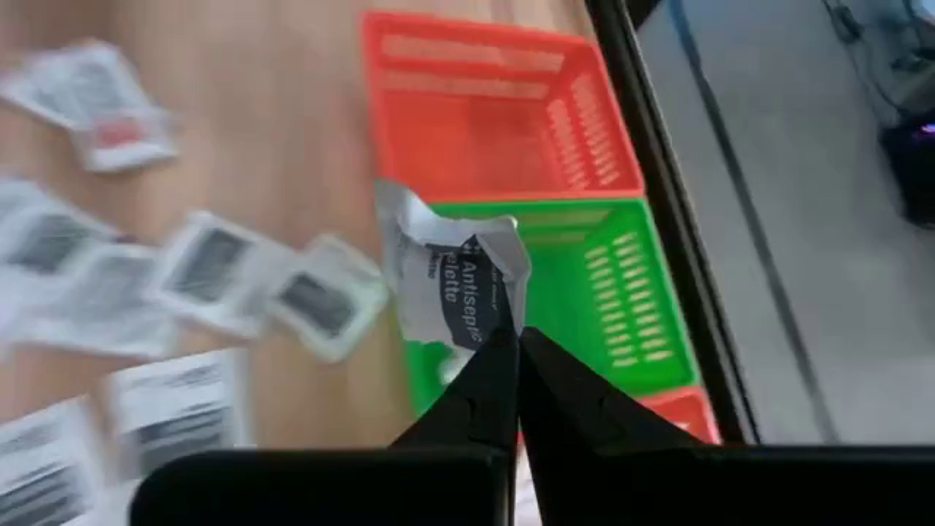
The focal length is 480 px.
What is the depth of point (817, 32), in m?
2.110
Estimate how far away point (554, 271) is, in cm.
30.2
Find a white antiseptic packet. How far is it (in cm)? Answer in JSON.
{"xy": [98, 319], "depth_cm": 20.8}
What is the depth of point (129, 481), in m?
0.196
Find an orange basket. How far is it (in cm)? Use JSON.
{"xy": [501, 130], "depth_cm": 32.3}
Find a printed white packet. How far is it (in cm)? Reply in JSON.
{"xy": [329, 290], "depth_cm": 24.9}
